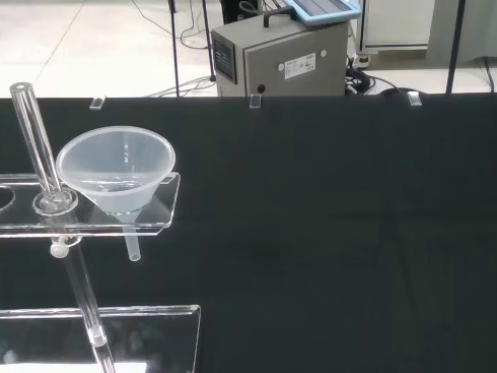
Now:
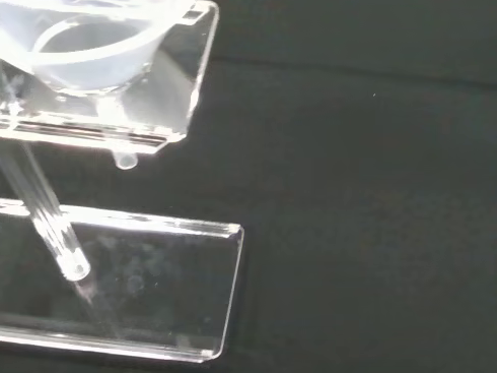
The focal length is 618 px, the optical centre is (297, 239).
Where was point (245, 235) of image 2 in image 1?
[202, 310]
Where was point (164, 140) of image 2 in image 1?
[158, 228]
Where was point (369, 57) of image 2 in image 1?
[269, 205]
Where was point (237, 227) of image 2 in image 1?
[196, 306]
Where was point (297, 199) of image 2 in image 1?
[232, 287]
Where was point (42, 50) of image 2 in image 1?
[100, 197]
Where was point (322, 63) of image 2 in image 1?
[240, 211]
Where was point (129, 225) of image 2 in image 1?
[127, 314]
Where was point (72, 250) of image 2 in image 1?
[97, 326]
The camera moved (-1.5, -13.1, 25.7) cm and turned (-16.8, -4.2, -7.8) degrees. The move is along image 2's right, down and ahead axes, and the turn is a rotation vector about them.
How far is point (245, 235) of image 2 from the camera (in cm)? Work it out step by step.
Match in image 1: (202, 310)
Lens distortion: small
With the camera's turn undone = (202, 310) rotated by (16.8, 4.2, 7.8) degrees = (251, 117)
Disparity in y = 117 - 235 = -118 px
Pixels from centre = 117 - 239 = -122 px
Depth = (focal length · move down - pixels from centre · move ahead) / disparity = (618 · (-13.1) - (-122) · 25.7) / (-118) = (-8095.8 - (-3135.4)) / (-118) = -4960.4 / (-118) = 42.0 cm
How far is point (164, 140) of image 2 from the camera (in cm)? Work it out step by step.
Match in image 1: (158, 228)
Lens distortion: small
With the camera's turn undone = (158, 228) rotated by (16.8, 4.2, 7.8) degrees = (215, 25)
Disparity in y = 25 - 140 = -115 px
Pixels from centre = 25 - 239 = -214 px
Depth = (focal length · move down - pixels from centre · move ahead) / disparity = (618 · (-13.1) - (-214) · 25.7) / (-115) = (-8095.8 - (-5499.8)) / (-115) = -2596 / (-115) = 22.6 cm
